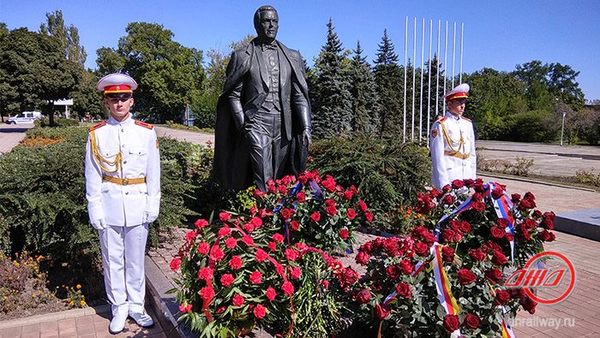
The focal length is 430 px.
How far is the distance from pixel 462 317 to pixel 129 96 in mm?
2908

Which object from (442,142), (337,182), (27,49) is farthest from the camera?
(27,49)

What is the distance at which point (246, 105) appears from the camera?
17.0 ft

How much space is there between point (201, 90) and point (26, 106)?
2508 cm

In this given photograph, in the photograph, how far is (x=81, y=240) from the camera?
4512mm

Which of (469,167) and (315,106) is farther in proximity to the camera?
(315,106)

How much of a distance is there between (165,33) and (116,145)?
5691 centimetres

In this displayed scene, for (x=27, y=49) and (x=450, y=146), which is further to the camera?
(x=27, y=49)

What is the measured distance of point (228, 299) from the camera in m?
2.79

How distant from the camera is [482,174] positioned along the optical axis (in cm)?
1570

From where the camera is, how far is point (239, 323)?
2.90m

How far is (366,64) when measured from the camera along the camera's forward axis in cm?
2667

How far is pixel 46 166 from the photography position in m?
5.44

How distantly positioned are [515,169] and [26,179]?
15.7 metres

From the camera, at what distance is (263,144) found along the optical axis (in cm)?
516

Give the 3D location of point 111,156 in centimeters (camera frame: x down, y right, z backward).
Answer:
(-10, -151, -343)

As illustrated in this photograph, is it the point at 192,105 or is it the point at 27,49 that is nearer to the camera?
the point at 27,49

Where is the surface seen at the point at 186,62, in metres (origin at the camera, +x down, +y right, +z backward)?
(-13.89, -14.72, -55.28)

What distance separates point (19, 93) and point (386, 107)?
28.2 m

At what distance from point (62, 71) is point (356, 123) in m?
25.4

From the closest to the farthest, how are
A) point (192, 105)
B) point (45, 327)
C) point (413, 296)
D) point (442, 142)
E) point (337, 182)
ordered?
point (413, 296)
point (45, 327)
point (442, 142)
point (337, 182)
point (192, 105)

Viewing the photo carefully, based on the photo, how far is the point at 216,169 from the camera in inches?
230

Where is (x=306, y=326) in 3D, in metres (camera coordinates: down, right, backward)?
(1.09, 0.04, -2.96)
